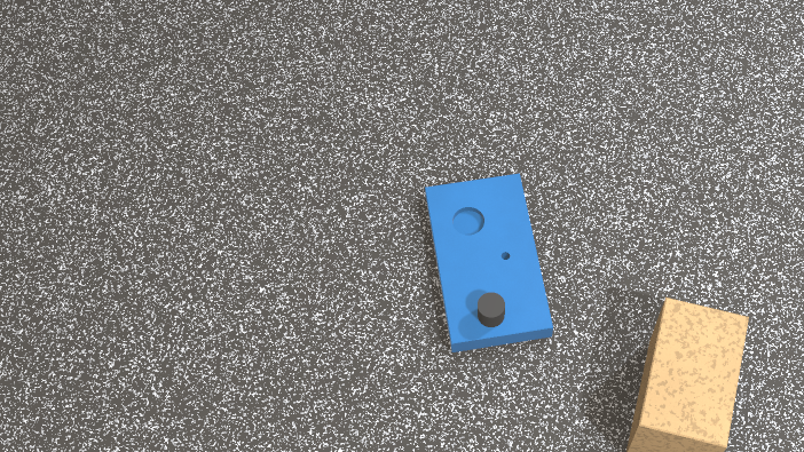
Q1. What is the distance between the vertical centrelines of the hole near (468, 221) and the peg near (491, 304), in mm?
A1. 67

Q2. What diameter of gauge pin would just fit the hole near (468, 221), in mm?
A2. 20

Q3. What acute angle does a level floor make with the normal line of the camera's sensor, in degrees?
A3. 61

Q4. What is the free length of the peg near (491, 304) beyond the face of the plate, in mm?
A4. 15

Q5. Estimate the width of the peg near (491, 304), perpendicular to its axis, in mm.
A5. 17

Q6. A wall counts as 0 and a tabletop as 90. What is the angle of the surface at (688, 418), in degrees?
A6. 90

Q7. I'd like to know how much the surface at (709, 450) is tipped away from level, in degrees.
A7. 90

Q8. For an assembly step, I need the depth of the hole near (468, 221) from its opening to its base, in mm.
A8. 5

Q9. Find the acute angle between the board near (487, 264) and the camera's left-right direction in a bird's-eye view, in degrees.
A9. 82

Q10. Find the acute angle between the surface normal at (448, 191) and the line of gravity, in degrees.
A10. 0

